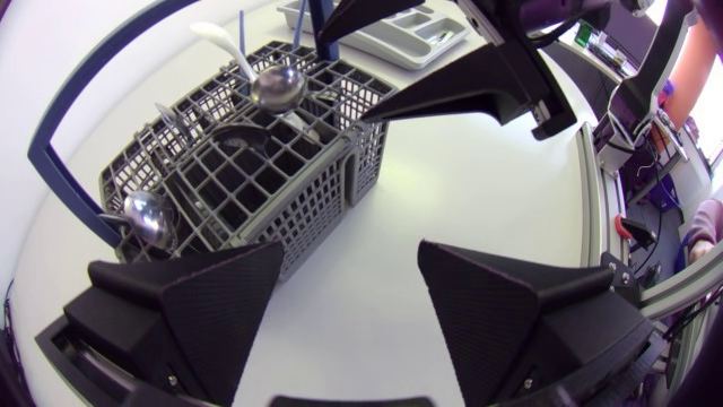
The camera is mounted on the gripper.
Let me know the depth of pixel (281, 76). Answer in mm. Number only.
128

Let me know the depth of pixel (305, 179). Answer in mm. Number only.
147

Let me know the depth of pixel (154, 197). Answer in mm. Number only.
119

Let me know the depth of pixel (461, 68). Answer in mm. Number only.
95

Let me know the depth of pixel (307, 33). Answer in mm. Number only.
474

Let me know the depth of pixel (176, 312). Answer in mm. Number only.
39

